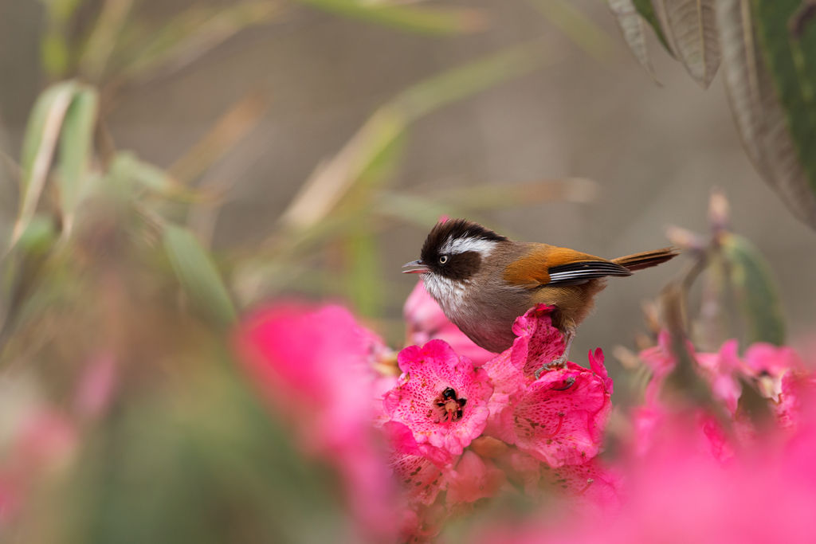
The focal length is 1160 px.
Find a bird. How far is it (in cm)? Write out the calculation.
Location: (515, 279)
Edge pixels: (405, 272), (672, 258)
Apparent span = √((672 - 405)² + (272 - 258)²) = 267 px
True span ≈ 11.8 cm
Depth = focal length × true span / apparent span = 1160 × 11.8 / 267 = 51.3 cm
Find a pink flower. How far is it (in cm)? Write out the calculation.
Location: (550, 397)
Edge pixels: (517, 318), (578, 464)
Apparent span = √((578 - 517)² + (464 - 318)²) = 158 px
True span ≈ 5.2 cm
Depth = focal length × true span / apparent span = 1160 × 5.2 / 158 = 38.2 cm
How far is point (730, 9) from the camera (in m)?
0.395
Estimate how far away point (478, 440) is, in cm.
38.0
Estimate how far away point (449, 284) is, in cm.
50.6
